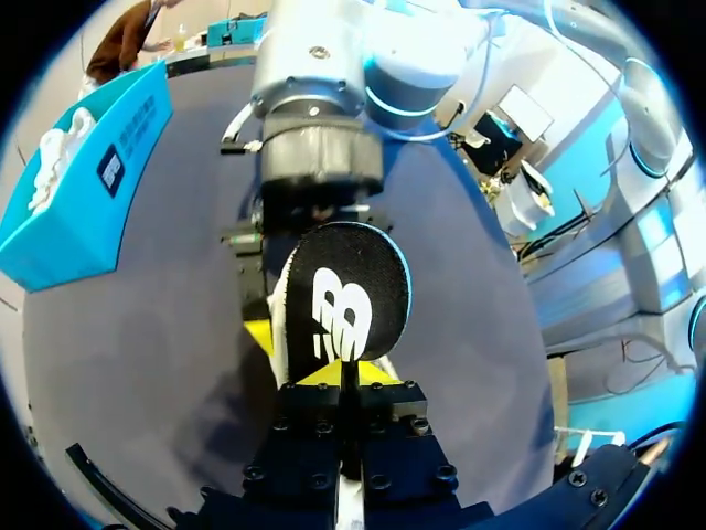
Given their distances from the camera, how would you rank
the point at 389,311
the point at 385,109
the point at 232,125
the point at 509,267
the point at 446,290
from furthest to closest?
1. the point at 509,267
2. the point at 446,290
3. the point at 385,109
4. the point at 232,125
5. the point at 389,311

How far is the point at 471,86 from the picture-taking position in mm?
1450

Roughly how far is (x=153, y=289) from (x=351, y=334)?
0.227 meters

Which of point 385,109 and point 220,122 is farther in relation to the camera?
point 220,122

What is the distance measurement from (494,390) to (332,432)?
0.304 meters

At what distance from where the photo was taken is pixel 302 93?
127 millimetres

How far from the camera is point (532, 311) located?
337 millimetres

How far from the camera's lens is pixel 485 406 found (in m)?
0.240

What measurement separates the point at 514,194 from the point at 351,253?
202.1 centimetres

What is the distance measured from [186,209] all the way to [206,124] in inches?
8.18

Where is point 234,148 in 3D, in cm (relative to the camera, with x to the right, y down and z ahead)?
(-8.9, -9.3, 14.5)

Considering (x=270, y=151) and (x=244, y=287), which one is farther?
(x=244, y=287)

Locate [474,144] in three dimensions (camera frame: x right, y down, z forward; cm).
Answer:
(99.0, -101.0, 147.9)

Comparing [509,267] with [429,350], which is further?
[509,267]

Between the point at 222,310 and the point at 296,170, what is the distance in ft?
0.572

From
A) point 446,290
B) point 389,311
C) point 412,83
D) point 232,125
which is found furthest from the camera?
point 446,290

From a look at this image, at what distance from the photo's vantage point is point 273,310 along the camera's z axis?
163 mm

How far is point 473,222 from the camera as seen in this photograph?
37.2 centimetres

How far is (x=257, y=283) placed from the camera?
16.1cm

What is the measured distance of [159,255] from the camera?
0.204 metres

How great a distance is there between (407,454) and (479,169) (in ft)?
8.686

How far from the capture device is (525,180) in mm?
1325

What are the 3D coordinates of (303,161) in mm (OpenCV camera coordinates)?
(-22, -50, 99)
